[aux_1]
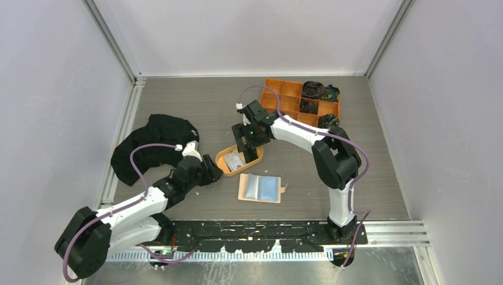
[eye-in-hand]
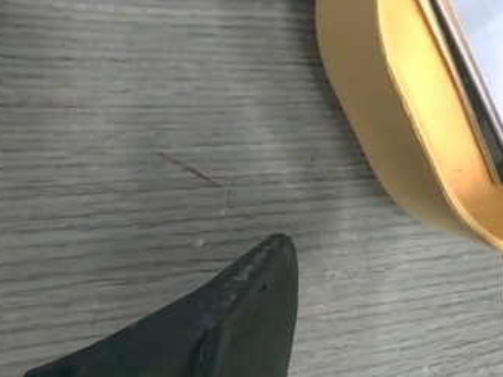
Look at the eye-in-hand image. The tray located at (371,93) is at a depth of 0.146 metres.
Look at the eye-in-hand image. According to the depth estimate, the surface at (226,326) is 0.095 metres from the camera.
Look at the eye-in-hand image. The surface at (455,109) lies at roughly 0.181 metres from the camera.
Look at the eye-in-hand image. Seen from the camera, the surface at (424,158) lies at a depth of 0.140 metres.
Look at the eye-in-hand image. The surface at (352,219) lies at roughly 0.183 metres from the camera.
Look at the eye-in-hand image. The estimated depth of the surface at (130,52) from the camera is 0.162 metres.
